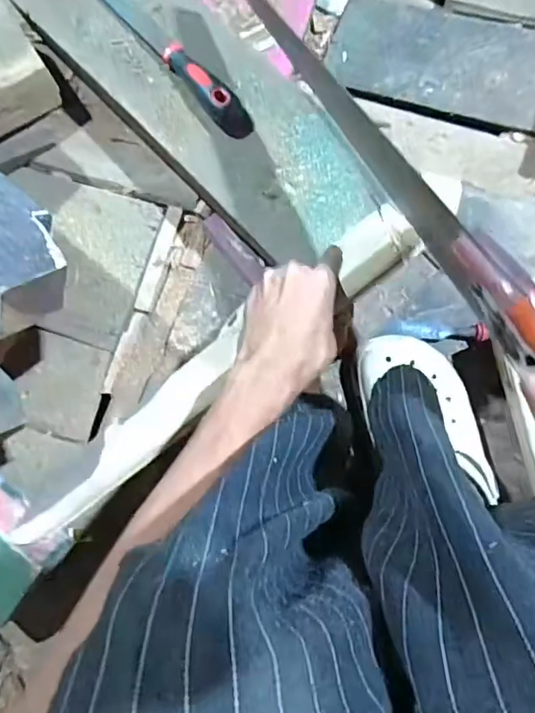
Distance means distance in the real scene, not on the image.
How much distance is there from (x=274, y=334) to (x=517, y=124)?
445 millimetres

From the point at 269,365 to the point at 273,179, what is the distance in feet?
0.803

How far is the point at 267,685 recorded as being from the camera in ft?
0.456

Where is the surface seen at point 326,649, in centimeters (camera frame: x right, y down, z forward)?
(1.7, 8.4, 16.1)

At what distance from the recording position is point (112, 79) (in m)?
0.577

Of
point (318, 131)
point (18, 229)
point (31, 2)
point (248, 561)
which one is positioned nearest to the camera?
point (248, 561)

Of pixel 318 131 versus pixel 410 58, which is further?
pixel 410 58

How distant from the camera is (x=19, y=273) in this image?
0.430 meters

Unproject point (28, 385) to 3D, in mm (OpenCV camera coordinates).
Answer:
(-269, 32, 629)

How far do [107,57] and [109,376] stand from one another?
346 millimetres

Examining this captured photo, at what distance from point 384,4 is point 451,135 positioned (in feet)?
0.660

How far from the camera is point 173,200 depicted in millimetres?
652

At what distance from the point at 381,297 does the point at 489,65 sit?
0.350 m

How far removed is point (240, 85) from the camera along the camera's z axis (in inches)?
22.05

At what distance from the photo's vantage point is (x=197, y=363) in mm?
554

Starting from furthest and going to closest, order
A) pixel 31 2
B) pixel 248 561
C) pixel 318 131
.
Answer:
pixel 31 2 > pixel 318 131 > pixel 248 561

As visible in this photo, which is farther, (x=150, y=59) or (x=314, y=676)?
(x=150, y=59)

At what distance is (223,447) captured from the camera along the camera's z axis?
352mm

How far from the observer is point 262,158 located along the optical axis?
1.816 feet

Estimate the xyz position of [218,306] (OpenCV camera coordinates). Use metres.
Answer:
(-0.055, -0.057, 0.623)

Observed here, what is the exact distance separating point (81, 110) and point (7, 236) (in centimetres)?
29.0

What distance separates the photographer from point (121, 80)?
576 mm
